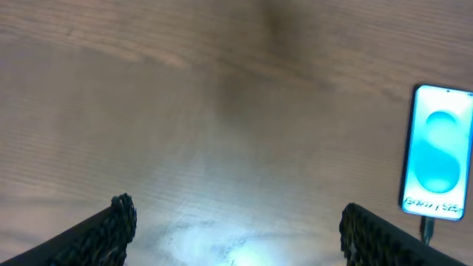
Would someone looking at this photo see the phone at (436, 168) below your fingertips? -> No.
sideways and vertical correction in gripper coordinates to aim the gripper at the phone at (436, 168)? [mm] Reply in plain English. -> The in-plane displacement from the gripper axis to the phone at (436, 168) amounts to 242 millimetres to the right and 94 millimetres down.
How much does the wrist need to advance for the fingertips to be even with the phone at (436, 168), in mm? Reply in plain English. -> Projected onto the approach axis, the distance from the fingertips to the phone at (436, 168) comes to 171 millimetres.
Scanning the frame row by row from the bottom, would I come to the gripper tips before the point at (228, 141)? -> Yes.
